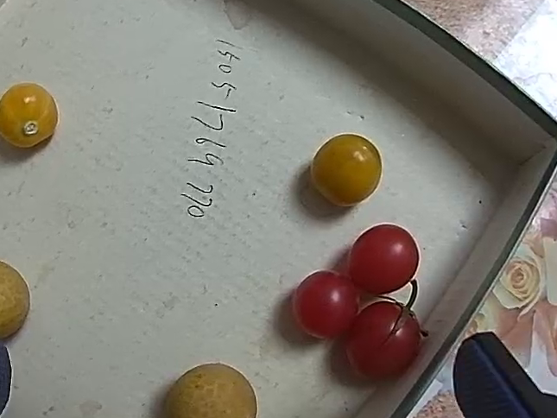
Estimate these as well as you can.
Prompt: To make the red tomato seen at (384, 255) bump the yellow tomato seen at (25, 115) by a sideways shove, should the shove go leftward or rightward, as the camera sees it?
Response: Leftward.

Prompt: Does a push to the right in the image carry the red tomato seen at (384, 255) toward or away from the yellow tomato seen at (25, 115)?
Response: Away from.

